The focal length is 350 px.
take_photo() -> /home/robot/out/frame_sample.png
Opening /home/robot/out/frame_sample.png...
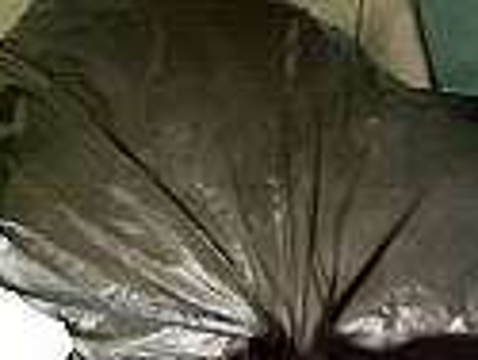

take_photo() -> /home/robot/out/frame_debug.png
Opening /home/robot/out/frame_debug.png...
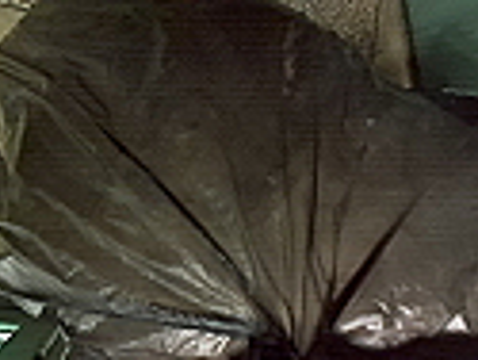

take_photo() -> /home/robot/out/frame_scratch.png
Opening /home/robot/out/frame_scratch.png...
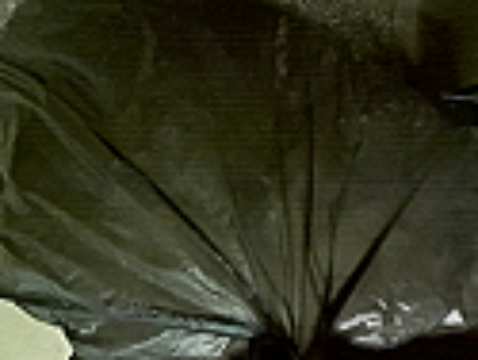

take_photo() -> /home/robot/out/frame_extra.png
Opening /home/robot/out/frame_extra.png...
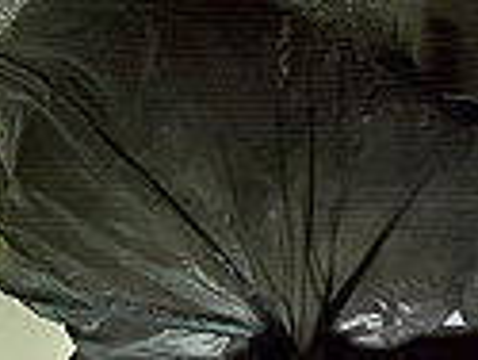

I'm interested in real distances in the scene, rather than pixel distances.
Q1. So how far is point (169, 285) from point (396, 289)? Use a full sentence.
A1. Point (169, 285) and point (396, 289) are 8.7 centimetres apart.

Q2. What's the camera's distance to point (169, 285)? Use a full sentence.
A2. The camera sees point (169, 285) at a depth of 13.4 centimetres.

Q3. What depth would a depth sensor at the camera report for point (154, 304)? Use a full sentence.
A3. The range from the camera to point (154, 304) is 13.6 centimetres.

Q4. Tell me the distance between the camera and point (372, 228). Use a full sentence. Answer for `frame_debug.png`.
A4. Measured from the camera, point (372, 228) is 14.6 centimetres away.

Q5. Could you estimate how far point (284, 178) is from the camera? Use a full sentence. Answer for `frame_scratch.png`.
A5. The camera depth at point (284, 178) is 13.9 centimetres.

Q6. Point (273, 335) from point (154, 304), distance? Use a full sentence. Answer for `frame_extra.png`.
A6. The straight-line distance between point (273, 335) and point (154, 304) is 4.7 centimetres.

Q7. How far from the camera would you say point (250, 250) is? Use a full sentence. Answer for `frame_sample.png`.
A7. Seen from the camera, point (250, 250) lies at a depth of 13.3 centimetres.

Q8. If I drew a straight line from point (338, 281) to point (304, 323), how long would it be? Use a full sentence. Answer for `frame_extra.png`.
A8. Taking depth into account, point (338, 281) and point (304, 323) are 2.0 centimetres apart.

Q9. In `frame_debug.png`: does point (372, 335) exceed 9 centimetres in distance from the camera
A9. Yep

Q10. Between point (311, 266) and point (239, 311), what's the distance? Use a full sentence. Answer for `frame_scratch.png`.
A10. From point (311, 266) to point (239, 311) it is 3.2 centimetres.

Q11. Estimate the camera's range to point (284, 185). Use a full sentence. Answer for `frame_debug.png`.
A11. The camera depth at point (284, 185) is 14.0 centimetres.

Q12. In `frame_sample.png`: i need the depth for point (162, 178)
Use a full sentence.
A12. The distance from the camera to point (162, 178) is 14.1 centimetres.

